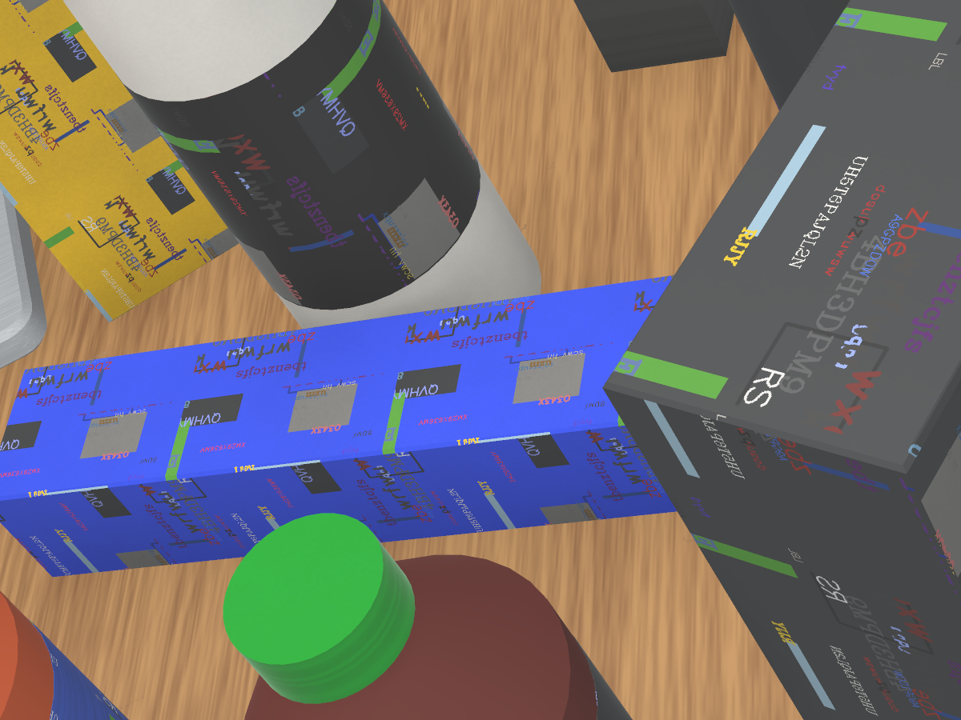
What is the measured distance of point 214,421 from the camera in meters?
0.596

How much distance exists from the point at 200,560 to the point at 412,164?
0.118 metres

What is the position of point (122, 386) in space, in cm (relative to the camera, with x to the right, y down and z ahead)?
(-8.9, 0.6, 61.6)

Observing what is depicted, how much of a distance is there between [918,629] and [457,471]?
0.620 ft

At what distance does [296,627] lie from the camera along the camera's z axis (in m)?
0.413

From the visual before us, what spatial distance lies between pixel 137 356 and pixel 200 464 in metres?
0.046

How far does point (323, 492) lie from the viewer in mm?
584

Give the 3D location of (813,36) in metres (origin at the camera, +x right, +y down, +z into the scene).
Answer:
(0.071, -0.069, 0.531)

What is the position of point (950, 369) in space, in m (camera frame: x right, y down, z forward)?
(0.068, 0.001, 0.360)

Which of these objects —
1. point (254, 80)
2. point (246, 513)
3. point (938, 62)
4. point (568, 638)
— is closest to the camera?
point (938, 62)

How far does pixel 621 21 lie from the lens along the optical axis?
653mm

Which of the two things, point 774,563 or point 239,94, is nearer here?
point 774,563

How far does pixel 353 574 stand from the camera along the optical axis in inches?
16.36

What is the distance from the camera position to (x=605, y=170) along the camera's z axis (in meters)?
0.648

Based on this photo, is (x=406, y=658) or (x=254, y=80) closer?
(x=406, y=658)

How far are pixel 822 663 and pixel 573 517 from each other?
0.495 ft

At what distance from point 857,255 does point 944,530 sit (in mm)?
45

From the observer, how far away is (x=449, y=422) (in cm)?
56.4

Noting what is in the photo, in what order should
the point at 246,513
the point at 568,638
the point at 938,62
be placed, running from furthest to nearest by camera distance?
the point at 246,513, the point at 568,638, the point at 938,62

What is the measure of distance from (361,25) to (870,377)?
21.9cm

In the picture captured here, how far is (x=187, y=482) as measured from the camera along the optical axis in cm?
59.0

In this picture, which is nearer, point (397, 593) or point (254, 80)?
point (397, 593)

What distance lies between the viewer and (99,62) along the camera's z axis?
63.4cm
